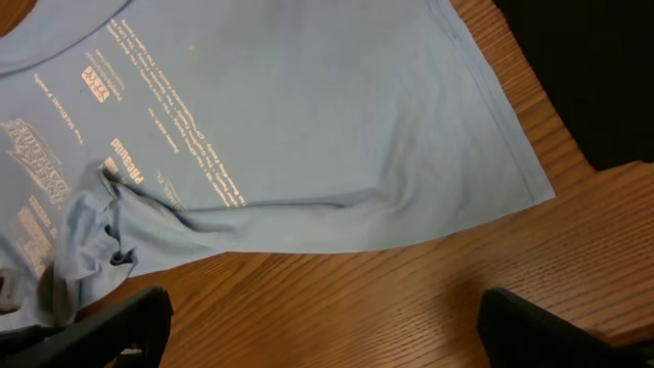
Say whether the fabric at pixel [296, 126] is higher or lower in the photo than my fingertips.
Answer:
higher
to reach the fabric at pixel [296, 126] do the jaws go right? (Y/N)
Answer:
N
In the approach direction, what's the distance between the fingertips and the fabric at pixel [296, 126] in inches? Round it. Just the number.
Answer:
9
